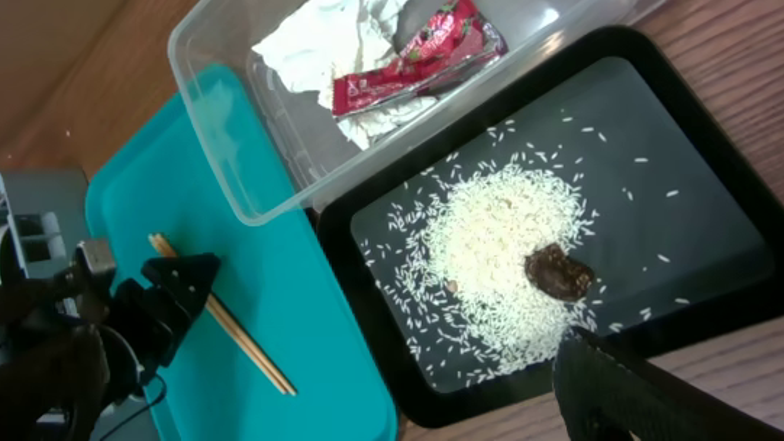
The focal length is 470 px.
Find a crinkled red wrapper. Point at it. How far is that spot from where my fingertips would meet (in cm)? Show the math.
Where the fingertips would meet: pixel (326, 350), depth ≈ 9.5 cm
Crinkled red wrapper: pixel (458, 39), depth ≈ 35.1 cm
Ahead = object depth − fingertip depth = 35.1 − 9.5 = 25.6 cm
Right of the fingertips ≈ 9.8 cm
Down from the fingertips ≈ -13.8 cm
Distance = √(ahead² + right² + down²) = √(25.6² + 9.8² + (-13.8)²) = 30.7 cm
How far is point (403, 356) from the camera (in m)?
0.390
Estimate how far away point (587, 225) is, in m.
0.320
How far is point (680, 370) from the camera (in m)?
0.292
